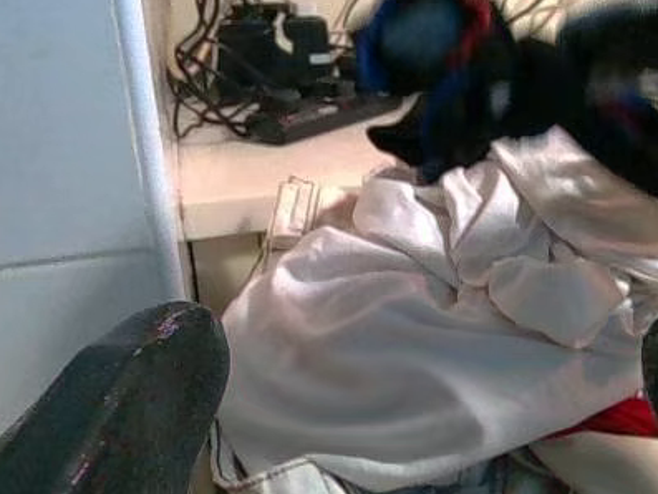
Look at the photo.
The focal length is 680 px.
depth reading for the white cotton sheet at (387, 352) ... 304 mm
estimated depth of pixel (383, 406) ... 298 mm
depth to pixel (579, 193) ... 346 mm
